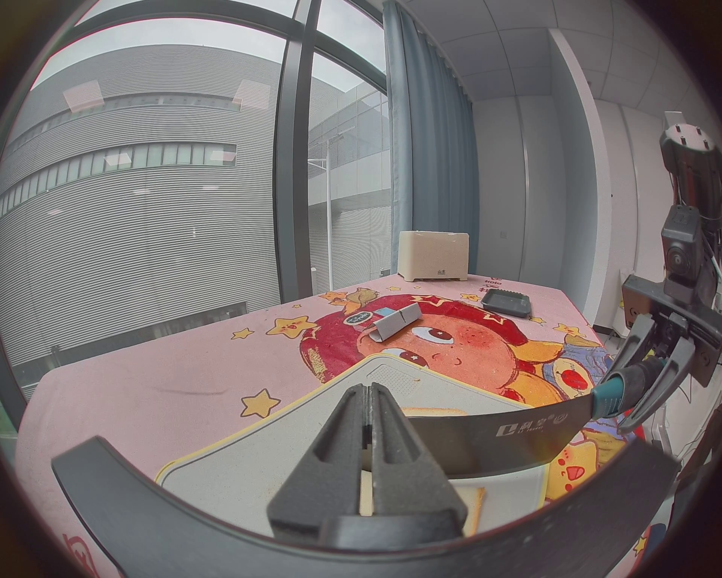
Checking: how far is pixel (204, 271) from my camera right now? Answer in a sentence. The estimated depth of pixel (204, 271) from the camera is 60.2 centimeters.
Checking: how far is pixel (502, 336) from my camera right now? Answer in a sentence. The estimated depth of pixel (502, 336) from the camera is 26.2 centimeters.
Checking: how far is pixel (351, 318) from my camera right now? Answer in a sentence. The estimated depth of pixel (351, 318) from the camera is 34.4 centimeters.
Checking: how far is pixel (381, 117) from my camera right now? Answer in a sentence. The estimated depth of pixel (381, 117) from the camera is 104.2 centimeters.
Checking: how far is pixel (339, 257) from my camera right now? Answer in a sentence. The estimated depth of pixel (339, 257) from the camera is 104.5 centimeters.
